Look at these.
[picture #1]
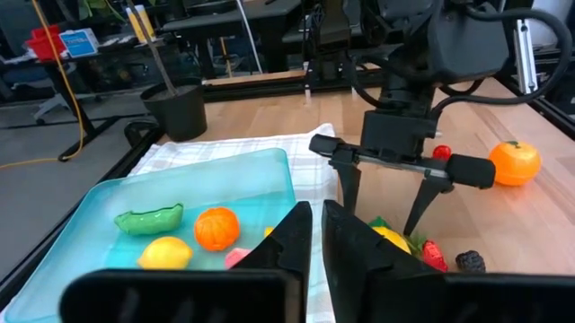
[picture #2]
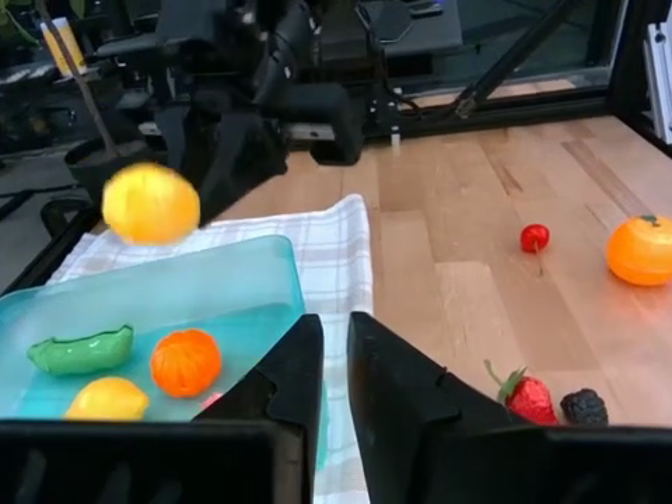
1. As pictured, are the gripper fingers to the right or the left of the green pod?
Right
